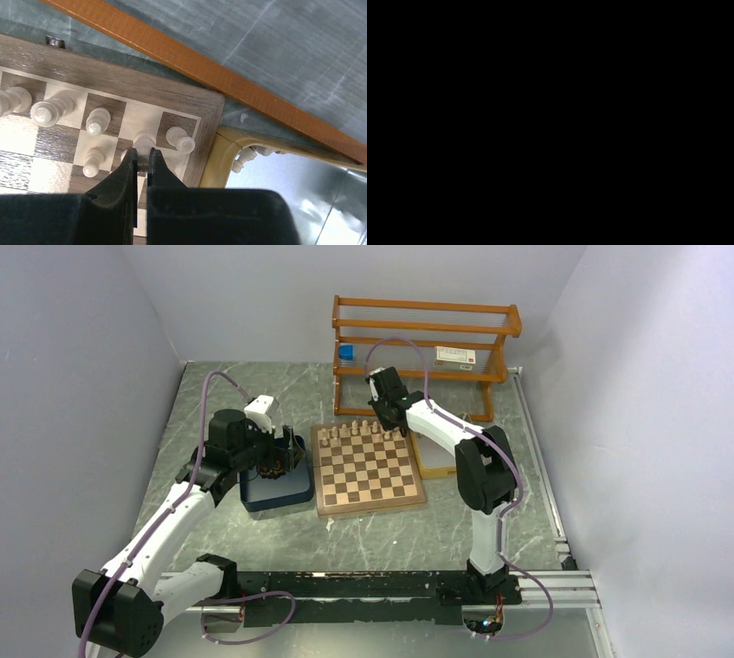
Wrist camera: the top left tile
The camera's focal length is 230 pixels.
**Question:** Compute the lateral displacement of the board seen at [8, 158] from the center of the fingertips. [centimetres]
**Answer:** left: 11.0 centimetres

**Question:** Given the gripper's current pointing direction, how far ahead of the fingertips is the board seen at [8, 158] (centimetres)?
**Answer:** about 1.2 centimetres

